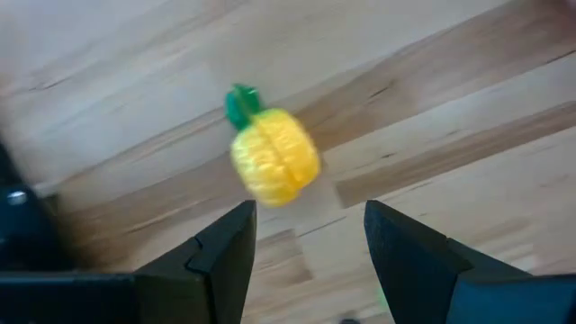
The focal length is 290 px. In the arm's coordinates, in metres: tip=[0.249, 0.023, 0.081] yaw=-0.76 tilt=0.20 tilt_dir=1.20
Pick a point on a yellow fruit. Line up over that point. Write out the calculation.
Yellow fruit: at (274, 155)
Going straight down, the gripper lands at: (316, 179)
Gap right in the picture ≈ -0.024 m
Gap up in the picture ≈ 0.015 m
Picture right, in the arm's axes = (cos(yaw), sin(yaw)) = (cos(-0.76), sin(-0.76)) = (0.725, -0.689)
Picture up, in the arm's axes = (-sin(yaw), cos(yaw)) = (0.689, 0.725)
Move = gap right × picture right + gap up × picture up = -0.024 × (0.725, -0.689) + 0.015 × (0.689, 0.725) = (-0.007, 0.027) m
Goal = tip + move = (0.249, 0.023) + (-0.007, 0.027) = (0.242, 0.050) m
Distance to move = √((-0.007)² + 0.027²) = 0.028 m
Lined up before moving (within 0.02 m)? 0.028 ≥ 0.02, so no
